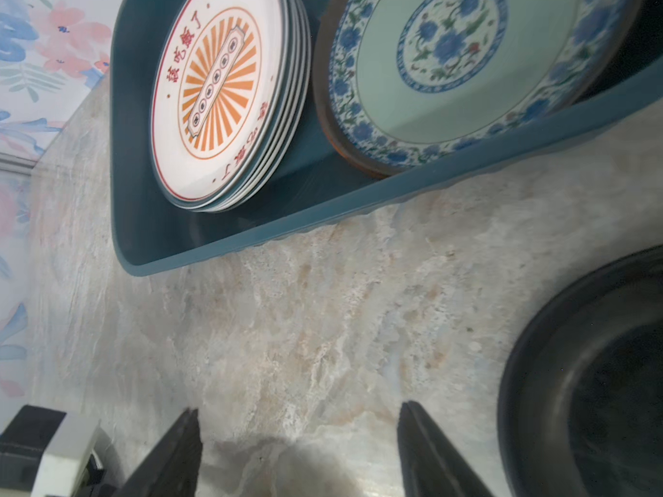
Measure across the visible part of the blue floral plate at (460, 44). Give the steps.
True span ≈ 14.6 cm
Opposite edges: (314, 65), (605, 65)
Apparent span = 605 - 314 = 291 px
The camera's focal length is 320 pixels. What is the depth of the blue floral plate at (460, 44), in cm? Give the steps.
Distance = focal length * true span / apparent span = 320 * 14.6 / 291 = 16.1 cm
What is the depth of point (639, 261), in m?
0.120
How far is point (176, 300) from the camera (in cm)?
34.1
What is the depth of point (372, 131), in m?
0.194
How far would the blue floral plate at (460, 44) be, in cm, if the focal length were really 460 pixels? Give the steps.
Distance = focal length * true span / apparent span = 460 * 14.6 / 291 = 23.1 cm
